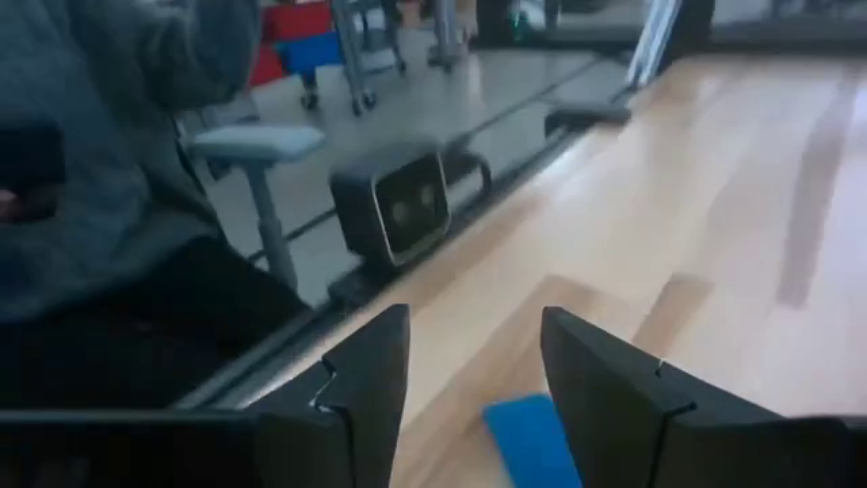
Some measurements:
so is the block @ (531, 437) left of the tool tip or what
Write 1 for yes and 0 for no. 0
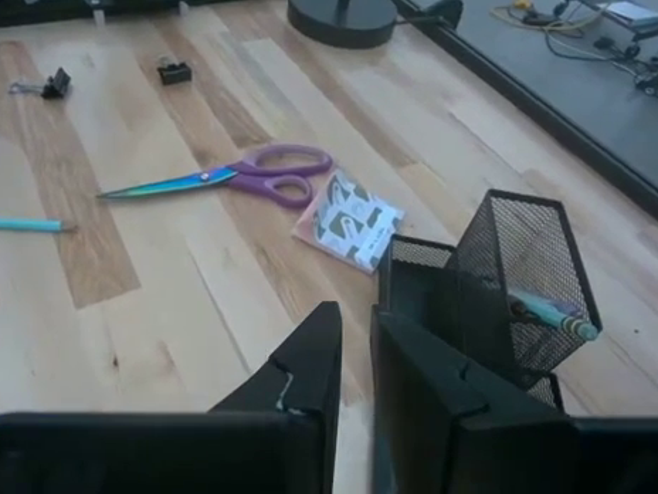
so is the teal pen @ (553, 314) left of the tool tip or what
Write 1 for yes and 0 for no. 0
